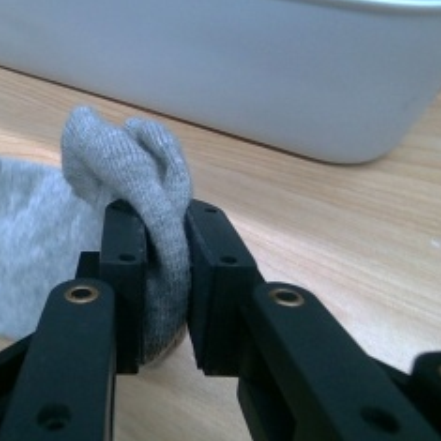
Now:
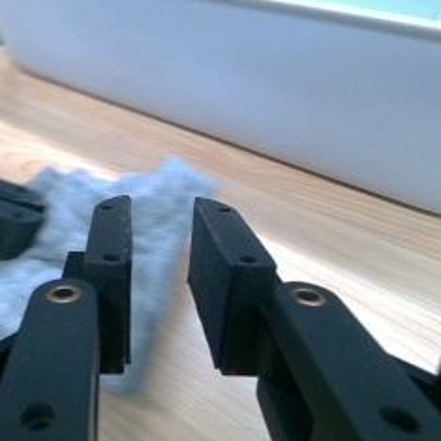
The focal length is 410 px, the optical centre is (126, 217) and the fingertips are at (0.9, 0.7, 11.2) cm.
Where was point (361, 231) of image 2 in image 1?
[259, 181]
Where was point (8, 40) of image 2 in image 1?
out of view
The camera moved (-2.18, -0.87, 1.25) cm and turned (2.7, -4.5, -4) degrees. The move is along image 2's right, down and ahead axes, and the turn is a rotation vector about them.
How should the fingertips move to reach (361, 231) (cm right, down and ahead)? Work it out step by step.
Match in image 1: (259, 181)
Lens distortion: small
With the camera's turn undone = (259, 181) rotated by (-2.7, 4.5, 4) degrees = (297, 210)
Parallax in x = 297 - 361 = -64 px
Pixels from centre = 297 - 126 = 171 px
Depth = (focal length * move right - pixels from centre * move ahead) / parallax = (410 * (-2.18) - 171 * 1.25) / (-64) = (-893.8 - 213.75) / (-64) = -1107.55 / (-64) = 17.3 cm
Right of the camera = (x - centre x) * depth / focal length = (361 - 126) * 17.3 / 410 = 9.9 cm
Down from the camera = (y - centre y) * depth / focal length = (231 - 217) * 17.3 / 410 = 0.6 cm
Offset = (right, down, depth) - fingertips = (9.9, 0.6, 17.3) - (0.9, 0.7, 11.2) = (9.0, -0.1, 6.1) cm
Would the fingertips close on that exact spot? no
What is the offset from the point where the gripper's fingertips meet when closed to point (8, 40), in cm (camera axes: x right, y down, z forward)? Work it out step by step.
Match in image 1: out of view, so can't triangulate
Depth: about 25.7 cm
Right of the camera = (x - centre x) * depth / focal length = (8 - 126) * 25.7 / 410 = -7.4 cm
Down from the camera = (y - centre y) * depth / focal length = (40 - 217) * 25.7 / 410 = -11.1 cm
Offset = (right, down, depth) - fingertips = (-7.4, -11.1, 25.7) - (0.9, 0.7, 11.2) = (-8.3, -11.8, 14.5) cm
Would the fingertips close on that exact spot? no
